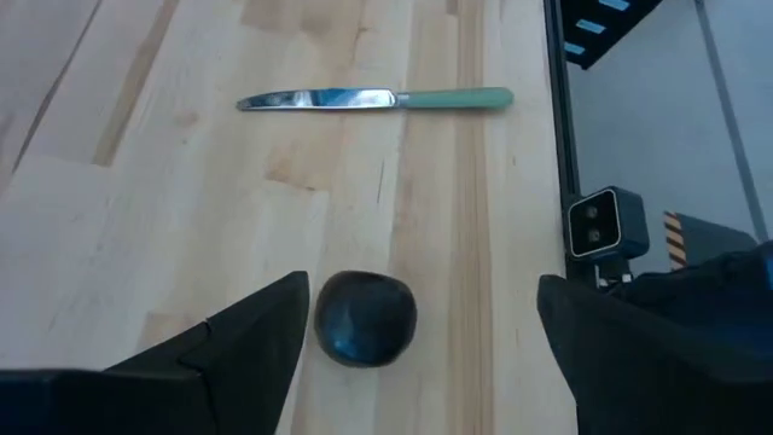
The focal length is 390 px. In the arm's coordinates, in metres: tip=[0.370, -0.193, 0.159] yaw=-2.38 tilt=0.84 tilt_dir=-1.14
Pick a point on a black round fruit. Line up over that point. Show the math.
Black round fruit: pixel (366, 317)
Spot straight below the gripper: (343, 339)
Error right in the picture ~ 0.010 m
Error up in the picture ~ 0.011 m
Picture right, in the arm's axes = (cos(yaw), sin(yaw)) = (cos(-2.38), sin(-2.38)) = (-0.724, -0.690)
Picture up, in the arm's axes = (-sin(yaw), cos(yaw)) = (0.690, -0.724)
Move = error right * picture right + error up * picture up = 0.010 * (-0.724, -0.690) + 0.011 * (0.690, -0.724) = (0.000, -0.015) m
New position = tip + move = (0.370, -0.193) + (0.000, -0.015) = (0.370, -0.208) m
Length of the move = sqrt(0.000**2 + (-0.015)**2) = 0.015 m
Lined up to begin with (within 0.02 m)? 0.015 < 0.02, so yes
